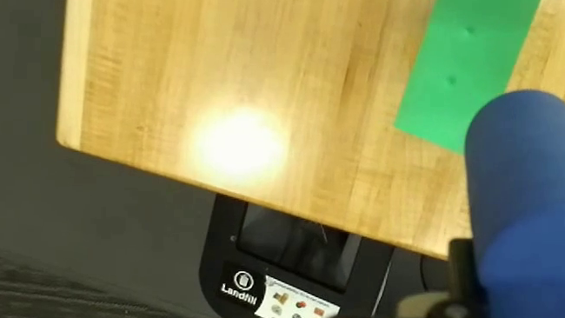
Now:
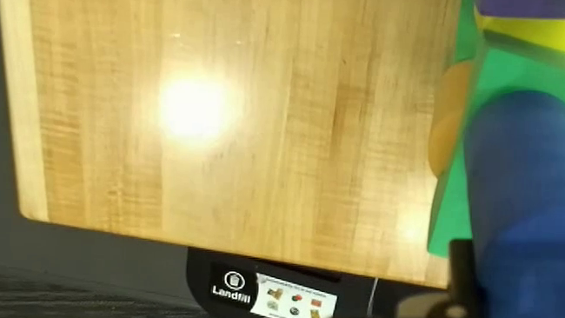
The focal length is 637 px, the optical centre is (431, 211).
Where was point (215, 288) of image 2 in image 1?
[224, 286]
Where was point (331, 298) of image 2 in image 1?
[334, 308]
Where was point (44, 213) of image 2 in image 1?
[77, 141]
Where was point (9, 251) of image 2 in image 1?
[39, 244]
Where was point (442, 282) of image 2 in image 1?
[430, 250]
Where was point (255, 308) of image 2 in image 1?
[259, 311]
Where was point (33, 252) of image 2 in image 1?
[61, 247]
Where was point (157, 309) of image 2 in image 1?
out of view
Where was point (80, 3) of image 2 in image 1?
out of view
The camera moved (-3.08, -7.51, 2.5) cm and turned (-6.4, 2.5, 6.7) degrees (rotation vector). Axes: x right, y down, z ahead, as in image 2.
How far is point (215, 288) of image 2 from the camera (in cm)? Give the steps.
Same point in image 1: (224, 286)
Lens distortion: small
With the camera's turn undone = (224, 286) rotated by (6.4, -2.5, -6.7) degrees = (201, 241)
Shift in y = 241 − 288 = -47 px
Pixels from centre = 241 − 211 = 30 px
Depth = (focal length × move down − pixels from centre × move ahead) ÷ shift = (637 × (-7.51) − 30 × 2.5) ÷ (-47) = (-4783.87 − 75) ÷ (-47) = -4858.87 ÷ (-47) = 103.4 cm
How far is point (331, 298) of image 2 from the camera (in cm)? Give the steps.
Same point in image 1: (334, 308)
Lens distortion: small
With the camera's turn undone = (334, 308) rotated by (6.4, -2.5, -6.7) degrees = (315, 249)
Shift in y = 249 − 298 = -49 px
Pixels from centre = 249 − 211 = 38 px
Depth = (focal length × move down − pixels from centre × move ahead) ÷ shift = (637 × (-7.51) − 38 × 2.5) ÷ (-49) = (-4783.87 − 95) ÷ (-49) = -4878.87 ÷ (-49) = 99.6 cm
